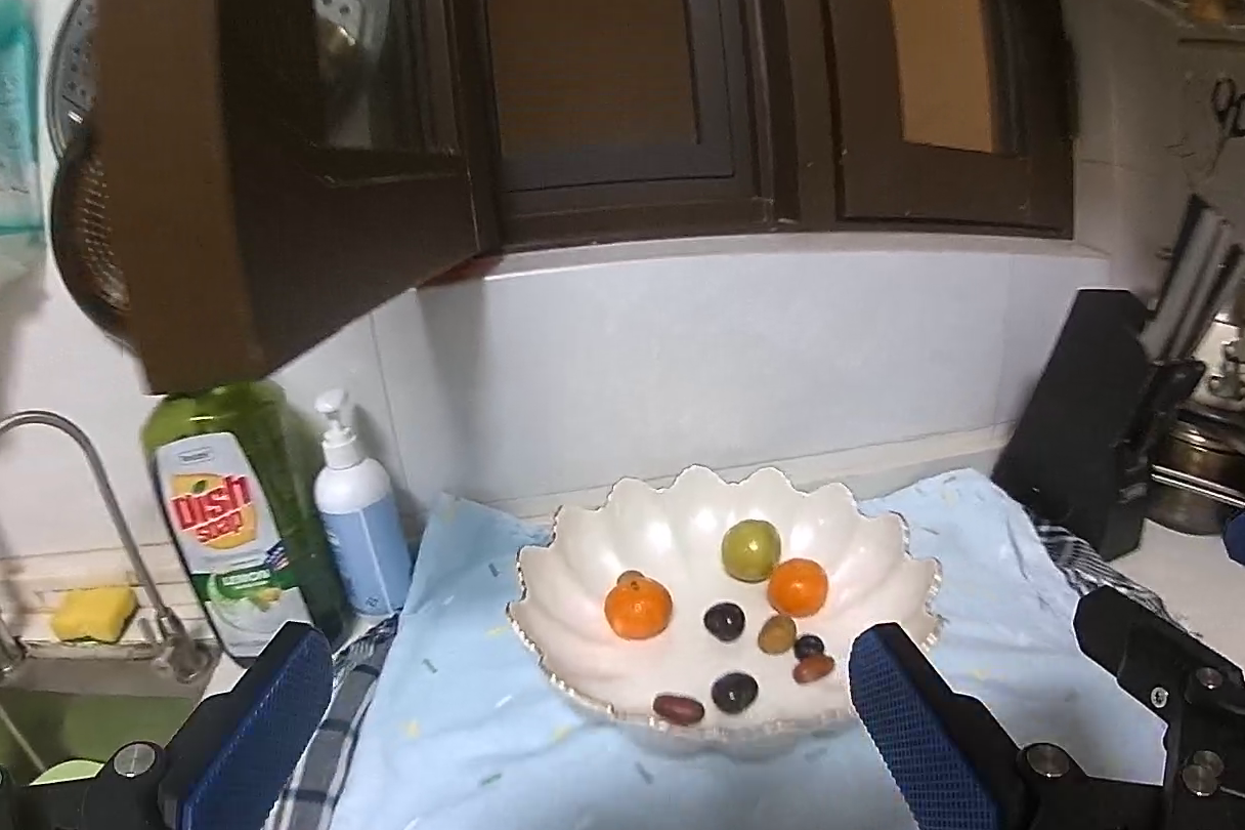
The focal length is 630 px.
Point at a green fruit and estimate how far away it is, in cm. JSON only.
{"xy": [749, 548], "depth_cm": 46.4}
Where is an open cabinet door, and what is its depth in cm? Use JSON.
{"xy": [210, 59], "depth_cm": 13.7}
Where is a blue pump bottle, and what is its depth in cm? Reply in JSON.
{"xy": [358, 510], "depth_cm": 43.5}
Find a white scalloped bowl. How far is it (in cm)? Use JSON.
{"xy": [865, 531], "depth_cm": 44.8}
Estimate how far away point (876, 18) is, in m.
0.458
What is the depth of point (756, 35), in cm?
51.2
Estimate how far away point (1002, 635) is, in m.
0.382
